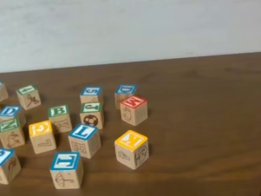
- Would the blue-lettered cube located at <85, 133> go between two walls 25 mm apart? True or false?
- False.
